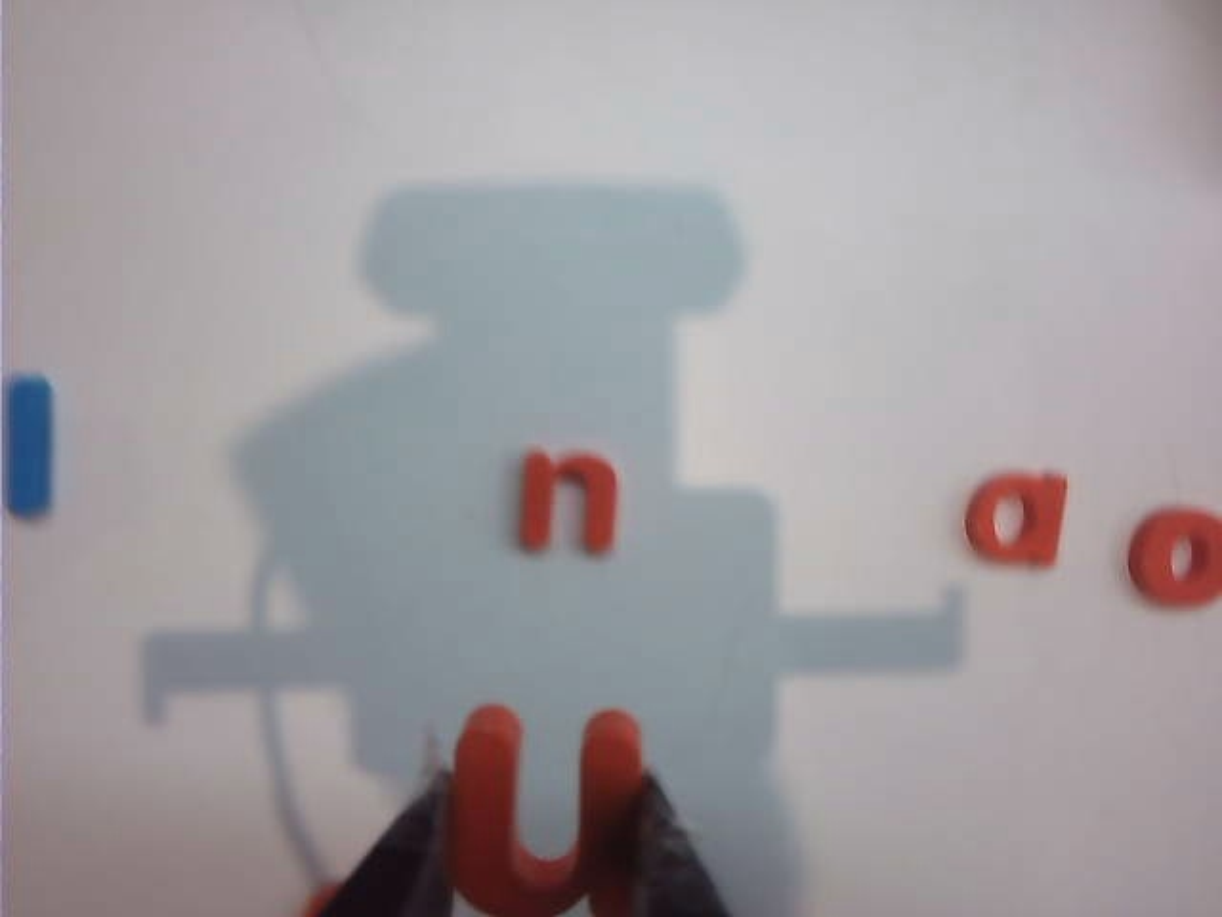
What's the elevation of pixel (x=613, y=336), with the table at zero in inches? 0.0 inches.
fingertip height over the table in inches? 4.2 inches.
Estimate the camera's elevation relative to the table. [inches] 8.0 inches.
